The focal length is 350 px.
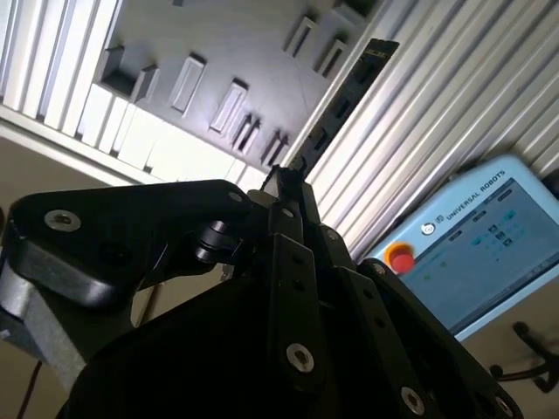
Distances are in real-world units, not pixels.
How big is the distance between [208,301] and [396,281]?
63mm

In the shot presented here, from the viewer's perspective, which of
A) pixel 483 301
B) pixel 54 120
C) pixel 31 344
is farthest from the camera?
pixel 483 301

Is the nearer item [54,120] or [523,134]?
[54,120]

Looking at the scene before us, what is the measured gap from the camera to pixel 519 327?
172.2 cm

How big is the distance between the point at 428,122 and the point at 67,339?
40.4 centimetres

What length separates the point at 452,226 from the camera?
1.381ft

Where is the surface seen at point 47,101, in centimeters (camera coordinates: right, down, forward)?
(-24.3, -11.3, 35.9)

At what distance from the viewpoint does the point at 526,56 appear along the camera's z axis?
14.05 inches

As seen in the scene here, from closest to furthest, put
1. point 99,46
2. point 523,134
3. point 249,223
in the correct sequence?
point 249,223 → point 99,46 → point 523,134

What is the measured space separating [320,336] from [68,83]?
391mm

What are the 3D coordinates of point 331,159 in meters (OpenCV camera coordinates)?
(0.062, -0.058, 0.405)

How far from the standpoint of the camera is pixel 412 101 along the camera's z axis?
0.375m

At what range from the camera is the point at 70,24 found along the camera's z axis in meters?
0.326

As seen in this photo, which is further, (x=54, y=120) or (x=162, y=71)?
(x=54, y=120)

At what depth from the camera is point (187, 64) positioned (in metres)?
0.333

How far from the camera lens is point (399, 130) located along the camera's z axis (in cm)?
39.1

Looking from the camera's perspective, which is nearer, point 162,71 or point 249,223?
point 249,223

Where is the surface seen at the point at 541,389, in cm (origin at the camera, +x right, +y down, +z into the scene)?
(151.6, 104.3, 197.3)

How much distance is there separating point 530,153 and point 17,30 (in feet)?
1.862

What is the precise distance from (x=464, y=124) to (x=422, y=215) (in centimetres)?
11.3

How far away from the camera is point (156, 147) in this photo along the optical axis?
38.9 centimetres

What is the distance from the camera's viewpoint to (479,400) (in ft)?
0.253

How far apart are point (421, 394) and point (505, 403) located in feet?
0.096
